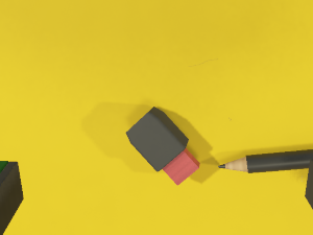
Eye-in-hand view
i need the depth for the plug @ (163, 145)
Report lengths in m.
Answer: 0.194 meters.
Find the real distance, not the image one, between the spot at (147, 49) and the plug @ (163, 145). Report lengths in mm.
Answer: 54 millimeters.
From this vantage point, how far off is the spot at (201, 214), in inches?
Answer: 8.6 inches.
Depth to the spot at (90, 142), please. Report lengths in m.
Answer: 0.222 meters.
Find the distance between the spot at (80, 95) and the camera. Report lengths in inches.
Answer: 8.5 inches.
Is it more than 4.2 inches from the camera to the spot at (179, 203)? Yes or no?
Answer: Yes.
